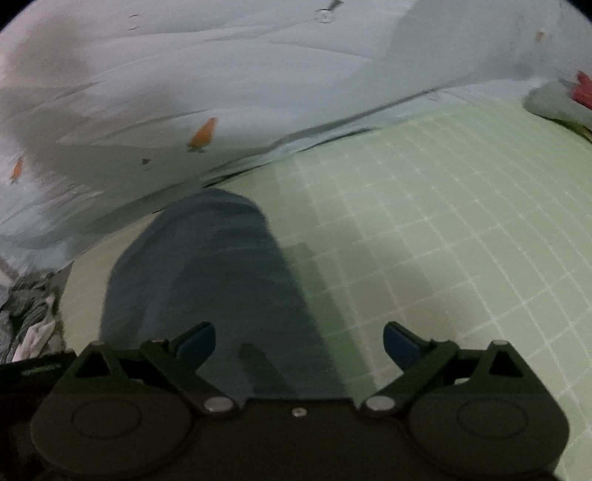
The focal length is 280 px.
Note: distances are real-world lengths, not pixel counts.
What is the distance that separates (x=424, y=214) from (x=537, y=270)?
0.147 metres

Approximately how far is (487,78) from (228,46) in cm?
55.3

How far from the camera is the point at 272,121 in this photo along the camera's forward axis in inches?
17.02

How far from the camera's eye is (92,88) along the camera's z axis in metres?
0.310

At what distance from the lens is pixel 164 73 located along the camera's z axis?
330 millimetres

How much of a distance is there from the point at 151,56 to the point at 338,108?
33.8cm

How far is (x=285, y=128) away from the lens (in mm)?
448

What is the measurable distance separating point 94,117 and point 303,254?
452 millimetres

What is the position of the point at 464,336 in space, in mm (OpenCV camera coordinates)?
(135, 65, 193)

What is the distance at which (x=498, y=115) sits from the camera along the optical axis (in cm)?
39.1

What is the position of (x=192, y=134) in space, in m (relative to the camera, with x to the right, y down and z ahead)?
(-0.186, -0.213, 0.417)

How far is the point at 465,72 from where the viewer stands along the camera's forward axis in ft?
1.340

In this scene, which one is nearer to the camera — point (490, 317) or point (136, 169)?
point (490, 317)

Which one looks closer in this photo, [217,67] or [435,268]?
[435,268]

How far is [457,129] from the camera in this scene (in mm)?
392

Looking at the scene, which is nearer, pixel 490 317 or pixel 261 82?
pixel 490 317

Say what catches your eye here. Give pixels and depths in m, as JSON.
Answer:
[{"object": "checked pale green sheet", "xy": [444, 222], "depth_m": 0.279}]

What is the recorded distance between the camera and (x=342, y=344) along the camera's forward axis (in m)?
0.231
